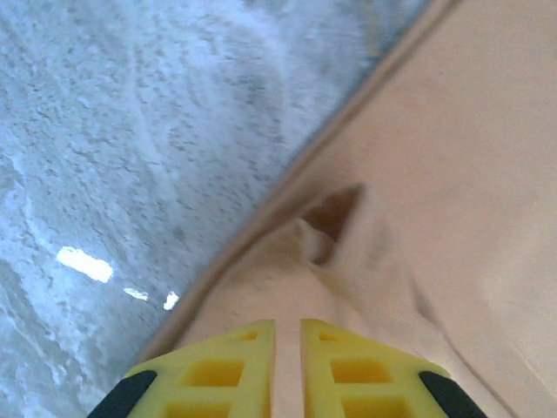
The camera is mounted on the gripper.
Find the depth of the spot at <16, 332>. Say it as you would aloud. Eleven centimetres.
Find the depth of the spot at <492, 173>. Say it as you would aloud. Twelve centimetres.
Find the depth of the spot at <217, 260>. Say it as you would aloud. Eleven centimetres.
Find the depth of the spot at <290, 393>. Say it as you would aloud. Thirteen centimetres.
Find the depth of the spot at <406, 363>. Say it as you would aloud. Seven centimetres.
